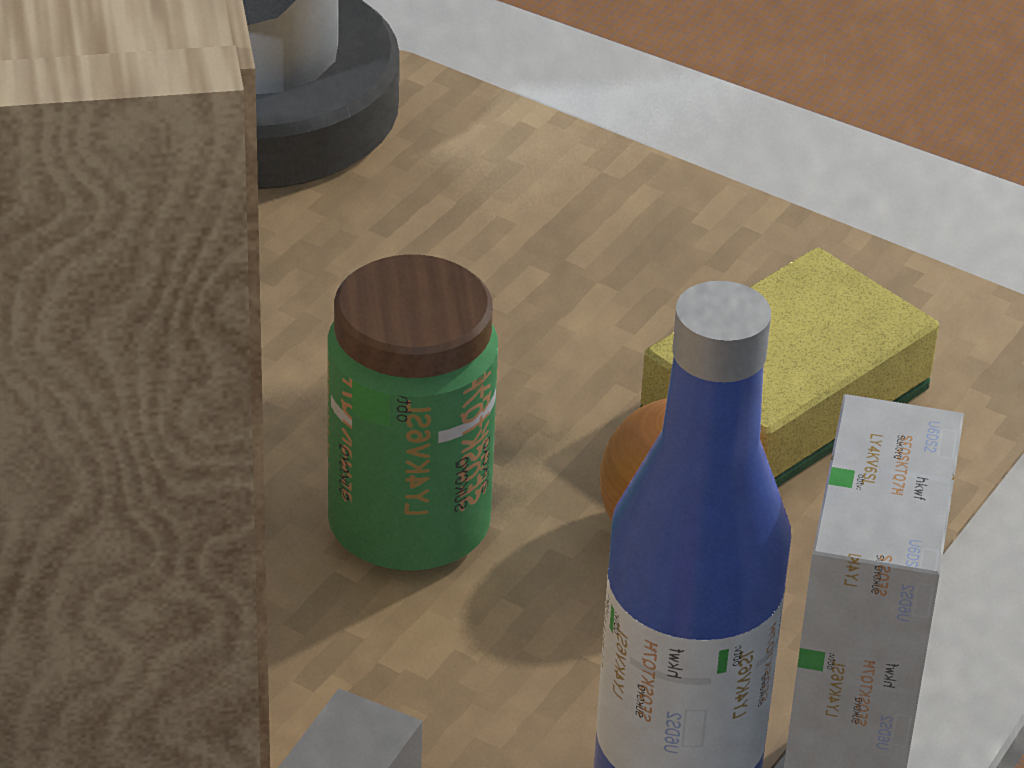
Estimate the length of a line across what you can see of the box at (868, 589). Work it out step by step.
Physical size ≈ 4.1 cm
Edges: (809, 580), (935, 599)
Size in the image = √((935 - 809)² + (599 - 580)²) = 127 px
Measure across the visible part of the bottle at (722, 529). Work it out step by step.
Physical size ≈ 5.9 cm
Edges: (612, 520), (790, 535)
Size in the image = √((790 - 612)² + (535 - 520)²) = 179 px
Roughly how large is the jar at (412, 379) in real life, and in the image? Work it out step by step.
Physical size ≈ 12.4 cm
Edges: (412, 255), (412, 570)
Size in the image = 570 - 255 = 315 px
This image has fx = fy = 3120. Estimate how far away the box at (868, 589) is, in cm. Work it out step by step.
Distance from the camera = focal length · physical size / size in the image = 3120 · 4.1 / 127 = 100.7 cm
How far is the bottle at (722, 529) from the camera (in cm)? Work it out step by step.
Distance from the camera = focal length · physical size / size in the image = 3120 · 5.9 / 179 = 102.8 cm
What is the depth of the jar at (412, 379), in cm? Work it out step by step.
Distance from the camera = focal length · physical size / size in the image = 3120 · 12.4 / 315 = 122.8 cm
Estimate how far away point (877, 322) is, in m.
1.291
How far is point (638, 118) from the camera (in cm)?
146.5
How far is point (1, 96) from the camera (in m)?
0.690
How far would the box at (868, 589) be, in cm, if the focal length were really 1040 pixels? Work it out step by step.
Distance from the camera = focal length · physical size / size in the image = 1040 · 4.1 / 127 = 33.6 cm
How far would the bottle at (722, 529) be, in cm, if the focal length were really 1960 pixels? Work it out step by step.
Distance from the camera = focal length · physical size / size in the image = 1960 · 5.9 / 179 = 64.6 cm
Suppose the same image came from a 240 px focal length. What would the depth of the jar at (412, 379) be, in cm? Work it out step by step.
Distance from the camera = focal length · physical size / size in the image = 240 · 12.4 / 315 = 9.4 cm
